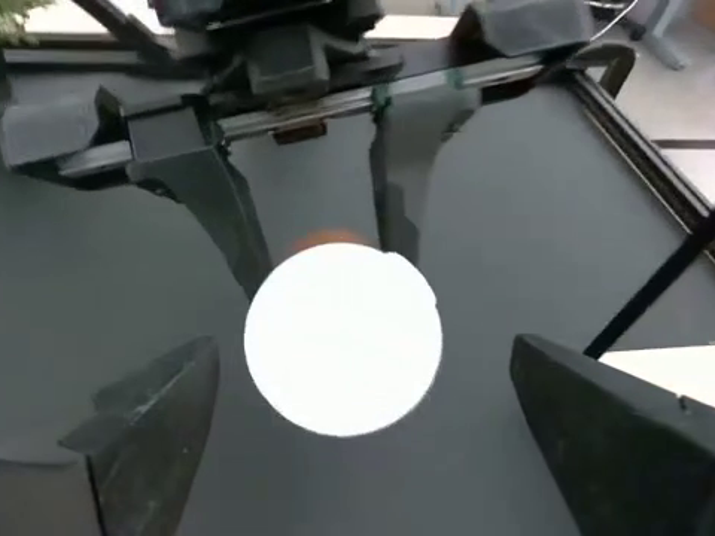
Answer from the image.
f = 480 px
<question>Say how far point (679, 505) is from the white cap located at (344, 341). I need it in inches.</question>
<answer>2.4</answer>
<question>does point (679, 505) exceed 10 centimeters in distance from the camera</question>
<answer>no</answer>
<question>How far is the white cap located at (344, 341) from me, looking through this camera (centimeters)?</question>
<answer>10.4</answer>
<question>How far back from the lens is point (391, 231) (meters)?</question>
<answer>0.161</answer>
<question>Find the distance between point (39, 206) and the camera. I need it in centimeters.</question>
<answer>38.2</answer>
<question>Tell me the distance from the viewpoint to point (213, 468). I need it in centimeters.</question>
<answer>26.9</answer>
